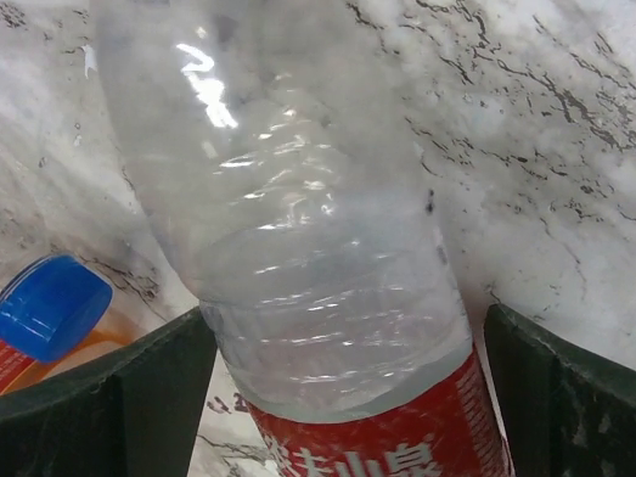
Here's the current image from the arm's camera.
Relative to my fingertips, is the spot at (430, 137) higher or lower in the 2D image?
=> In the 2D image, the spot at (430, 137) appears higher than the fingertips.
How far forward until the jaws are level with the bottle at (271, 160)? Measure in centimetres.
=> The bottle at (271, 160) lies ahead of the gripper tips, along the gripper axis, by 1.7 cm.
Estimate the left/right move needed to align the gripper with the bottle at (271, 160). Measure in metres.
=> The lateral move that lines the hand up with the bottle at (271, 160) is 0.019 m left.
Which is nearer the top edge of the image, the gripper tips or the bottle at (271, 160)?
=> The bottle at (271, 160) is closer to the top edge than the gripper tips.
